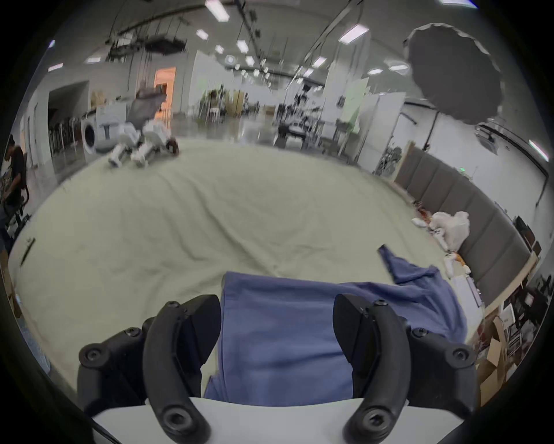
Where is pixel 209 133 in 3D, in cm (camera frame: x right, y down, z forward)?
(-155.4, -205.2, 320.6)

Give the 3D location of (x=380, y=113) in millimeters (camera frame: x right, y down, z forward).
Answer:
(1992, -2095, 2288)

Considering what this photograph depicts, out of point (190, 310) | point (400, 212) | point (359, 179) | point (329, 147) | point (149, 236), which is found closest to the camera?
point (190, 310)

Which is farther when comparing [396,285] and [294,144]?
[294,144]

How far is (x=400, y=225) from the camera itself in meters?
0.53

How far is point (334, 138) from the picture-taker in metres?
4.20

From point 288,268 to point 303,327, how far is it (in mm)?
110

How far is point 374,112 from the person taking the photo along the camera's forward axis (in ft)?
8.27

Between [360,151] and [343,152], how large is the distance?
0.81 m

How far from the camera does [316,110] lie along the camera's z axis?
3.31 meters

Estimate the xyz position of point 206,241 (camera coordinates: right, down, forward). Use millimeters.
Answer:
(-133, 35, 288)

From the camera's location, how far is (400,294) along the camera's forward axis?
257mm

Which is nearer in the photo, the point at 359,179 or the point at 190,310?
the point at 190,310

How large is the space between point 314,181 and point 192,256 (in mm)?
531

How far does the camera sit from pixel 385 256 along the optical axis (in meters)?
0.36

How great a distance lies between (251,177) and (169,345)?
1.753ft

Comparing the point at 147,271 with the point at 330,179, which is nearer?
the point at 147,271

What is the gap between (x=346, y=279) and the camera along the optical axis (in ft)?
0.95

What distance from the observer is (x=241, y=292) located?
0.22 meters

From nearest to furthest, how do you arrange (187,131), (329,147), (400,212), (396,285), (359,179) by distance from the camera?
(396,285)
(400,212)
(359,179)
(187,131)
(329,147)

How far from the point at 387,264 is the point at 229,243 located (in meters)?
0.38

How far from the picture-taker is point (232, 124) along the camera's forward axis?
4.34 m

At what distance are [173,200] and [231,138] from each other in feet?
10.57
